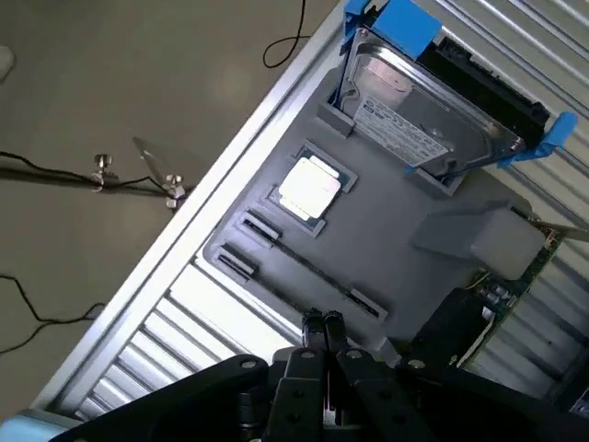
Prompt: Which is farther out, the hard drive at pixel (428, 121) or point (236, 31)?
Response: Point (236, 31).

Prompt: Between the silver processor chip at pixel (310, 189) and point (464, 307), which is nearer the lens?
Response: Point (464, 307).

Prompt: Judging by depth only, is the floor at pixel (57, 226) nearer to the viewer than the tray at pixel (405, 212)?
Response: No.

